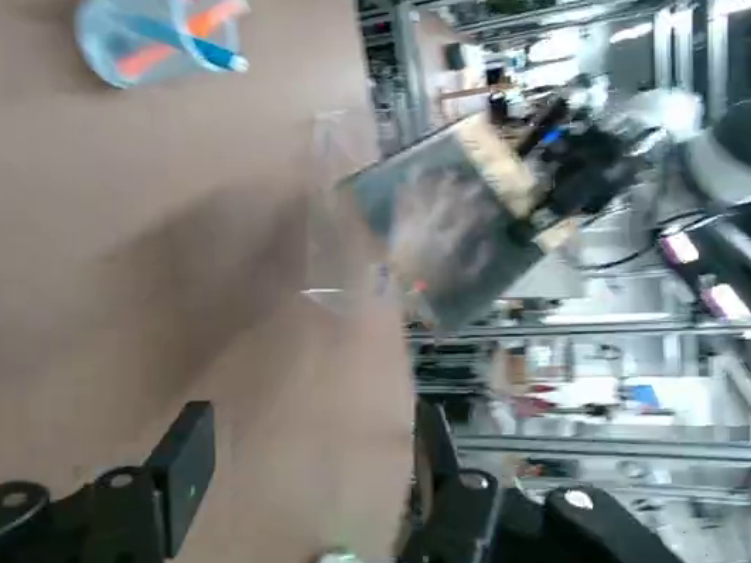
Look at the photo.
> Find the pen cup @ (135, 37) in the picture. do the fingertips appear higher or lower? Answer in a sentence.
In the picture, the fingertips appear lower than the pen cup @ (135, 37).
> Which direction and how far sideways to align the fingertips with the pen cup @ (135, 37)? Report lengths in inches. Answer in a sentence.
To line the gripper up with the pen cup @ (135, 37), it needs to move 7.0 in to the left.
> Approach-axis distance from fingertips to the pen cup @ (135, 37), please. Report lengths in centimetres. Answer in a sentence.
Depth-wise, along the approach, the pen cup @ (135, 37) lies in front of the fingers by 33.2 cm.
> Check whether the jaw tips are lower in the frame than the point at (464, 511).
No.
